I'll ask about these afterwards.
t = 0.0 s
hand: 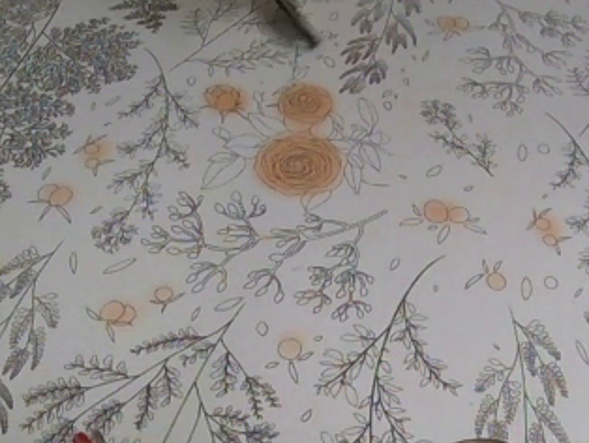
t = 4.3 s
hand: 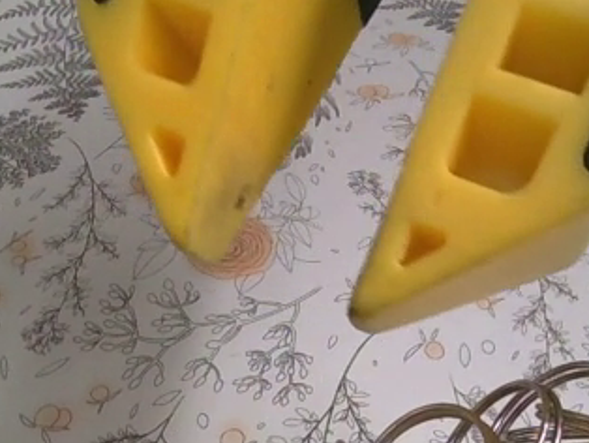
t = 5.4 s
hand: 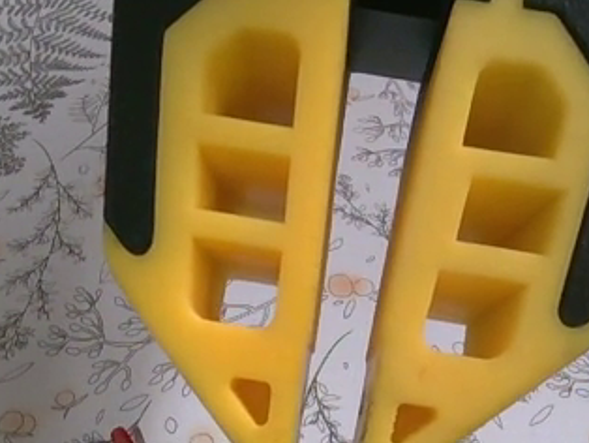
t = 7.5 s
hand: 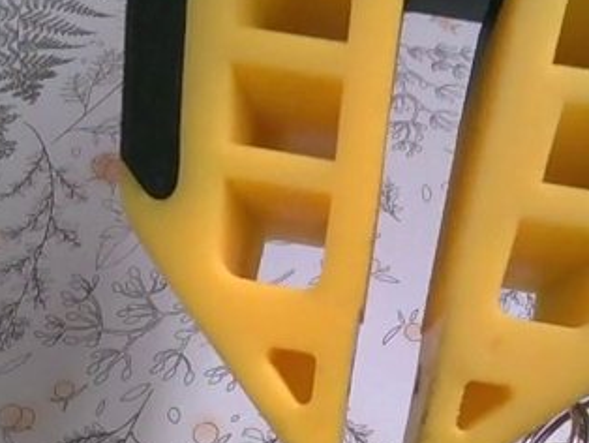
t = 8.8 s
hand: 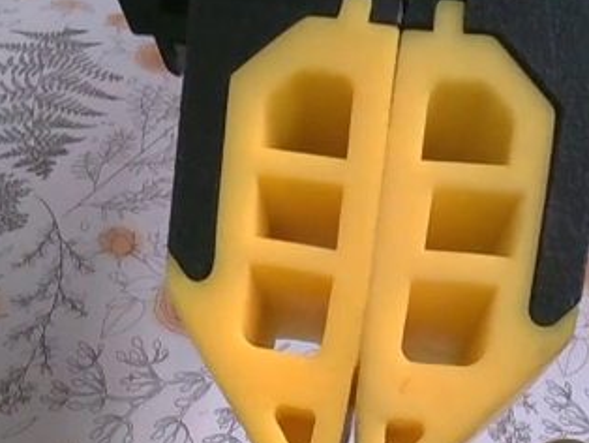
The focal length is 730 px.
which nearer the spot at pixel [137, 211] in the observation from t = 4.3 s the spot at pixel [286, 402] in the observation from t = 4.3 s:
The spot at pixel [286, 402] in the observation from t = 4.3 s
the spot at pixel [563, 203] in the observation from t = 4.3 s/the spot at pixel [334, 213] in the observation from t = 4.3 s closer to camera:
The spot at pixel [563, 203] in the observation from t = 4.3 s
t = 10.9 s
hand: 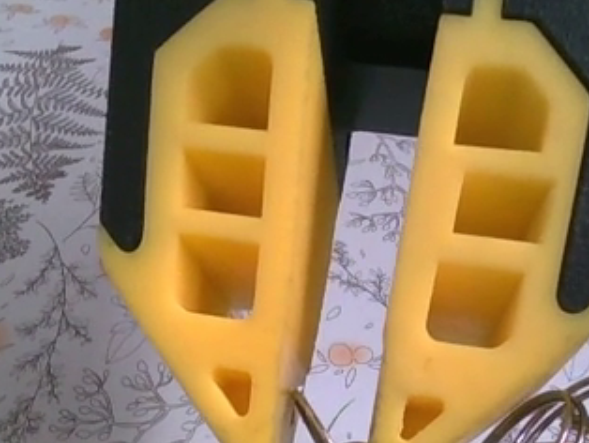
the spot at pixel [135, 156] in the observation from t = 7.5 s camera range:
3 inches
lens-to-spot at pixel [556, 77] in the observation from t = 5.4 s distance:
3 inches
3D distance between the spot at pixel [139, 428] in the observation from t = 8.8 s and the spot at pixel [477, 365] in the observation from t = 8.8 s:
9 inches
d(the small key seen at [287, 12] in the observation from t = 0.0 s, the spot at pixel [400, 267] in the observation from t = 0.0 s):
7 inches
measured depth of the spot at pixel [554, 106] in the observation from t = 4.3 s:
3 inches
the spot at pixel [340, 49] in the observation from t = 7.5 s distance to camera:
3 inches
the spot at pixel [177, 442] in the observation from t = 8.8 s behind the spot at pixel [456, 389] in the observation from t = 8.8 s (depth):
8 inches
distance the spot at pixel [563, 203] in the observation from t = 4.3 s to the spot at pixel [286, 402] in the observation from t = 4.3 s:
8 inches
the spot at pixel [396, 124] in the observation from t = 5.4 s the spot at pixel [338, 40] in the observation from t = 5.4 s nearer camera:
The spot at pixel [338, 40] in the observation from t = 5.4 s
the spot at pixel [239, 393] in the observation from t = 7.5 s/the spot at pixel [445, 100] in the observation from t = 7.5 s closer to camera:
The spot at pixel [239, 393] in the observation from t = 7.5 s
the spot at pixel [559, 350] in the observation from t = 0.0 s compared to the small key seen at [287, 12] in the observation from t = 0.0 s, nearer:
The spot at pixel [559, 350] in the observation from t = 0.0 s
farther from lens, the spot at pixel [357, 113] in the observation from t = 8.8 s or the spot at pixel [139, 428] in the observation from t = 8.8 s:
The spot at pixel [139, 428] in the observation from t = 8.8 s
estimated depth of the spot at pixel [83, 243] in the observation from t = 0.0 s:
12 inches
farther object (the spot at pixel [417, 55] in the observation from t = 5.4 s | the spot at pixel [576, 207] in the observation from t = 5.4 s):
The spot at pixel [417, 55] in the observation from t = 5.4 s
